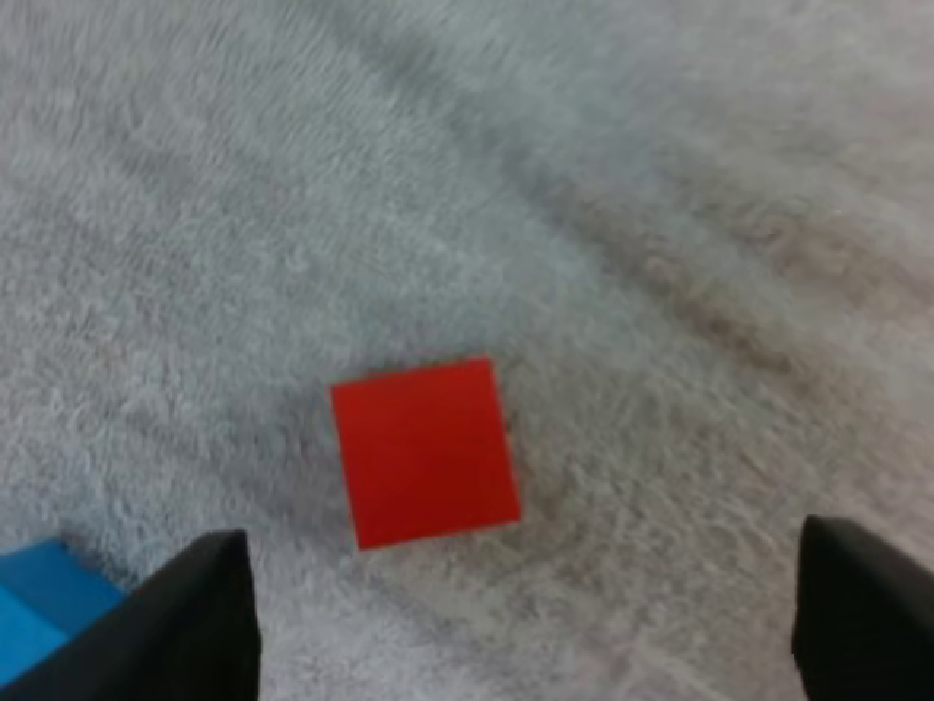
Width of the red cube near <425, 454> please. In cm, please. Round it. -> Something like 4 cm.
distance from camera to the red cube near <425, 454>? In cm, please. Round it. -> 21 cm, roughly.
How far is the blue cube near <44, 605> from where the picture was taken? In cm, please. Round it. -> Around 21 cm.
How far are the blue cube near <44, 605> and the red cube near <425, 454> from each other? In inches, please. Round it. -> 4 in or so.
